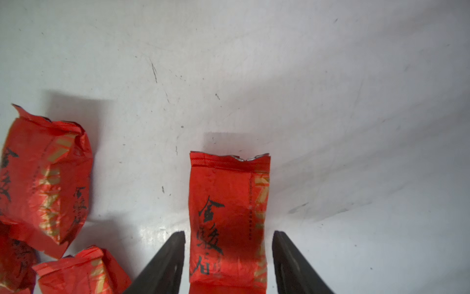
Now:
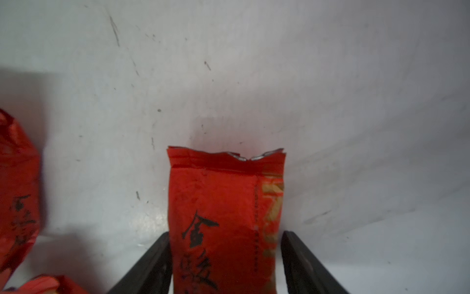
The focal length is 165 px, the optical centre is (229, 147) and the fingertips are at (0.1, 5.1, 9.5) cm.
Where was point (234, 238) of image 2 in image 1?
[234, 215]
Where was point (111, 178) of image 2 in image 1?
[144, 176]
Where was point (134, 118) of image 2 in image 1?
[163, 132]
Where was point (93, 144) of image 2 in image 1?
[132, 150]
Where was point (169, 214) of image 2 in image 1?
[189, 198]
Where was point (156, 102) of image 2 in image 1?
[180, 121]
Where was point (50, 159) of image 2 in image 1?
[100, 161]
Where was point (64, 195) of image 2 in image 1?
[107, 189]
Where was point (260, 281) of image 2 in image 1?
[253, 247]
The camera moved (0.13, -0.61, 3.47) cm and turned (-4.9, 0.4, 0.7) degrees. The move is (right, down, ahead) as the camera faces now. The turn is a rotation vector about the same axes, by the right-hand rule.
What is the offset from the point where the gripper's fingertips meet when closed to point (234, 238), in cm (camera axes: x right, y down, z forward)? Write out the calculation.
In image 1: (234, 215)
Lens distortion: small
With the camera's turn undone = (234, 215) rotated by (4.9, -0.4, -0.7) degrees = (233, 199)
Parallax in y = 199 - 238 = -39 px
Pixels from centre = 199 - 147 = 52 px
Depth = (focal length · move down - pixels from centre · move ahead) / parallax = (165 · (-0.61) - 52 · 3.47) / (-39) = (-100.65 - 180.44) / (-39) = -281.09 / (-39) = 7.2 cm
Right of the camera ≈ 0.2 cm
Down from the camera ≈ 3.7 cm
Offset = (right, down, depth) - fingertips = (0.2, 3.7, 7.2) - (0.1, 5.1, 9.5) = (0.1, -1.4, -2.3) cm
Would the fingertips close on that exact spot? no
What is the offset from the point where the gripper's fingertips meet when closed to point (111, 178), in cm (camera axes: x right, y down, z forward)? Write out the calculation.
In image 1: (144, 176)
Lens distortion: small
With the camera's turn undone = (144, 176) rotated by (4.9, -0.4, -0.7) degrees = (144, 163)
Parallax in x = 144 - 111 = 33 px
Pixels from centre = 144 - 229 = -85 px
Depth = (focal length · move right - pixels from centre · move ahead) / parallax = (165 · 0.13 - (-85) · 3.47) / 33 = (21.45 - (-294.95)) / 33 = 316.4 / 33 = 9.6 cm
Right of the camera = (x - centre x) · depth / focal length = (111 - 229) · 9.6 / 165 = -6.9 cm
Down from the camera = (y - centre y) · depth / focal length = (178 - 147) · 9.6 / 165 = 1.8 cm
Offset = (right, down, depth) - fingertips = (-6.9, 1.8, 9.6) - (0.1, 5.1, 9.5) = (-7.0, -3.3, 0.1) cm
Would the fingertips close on that exact spot? no
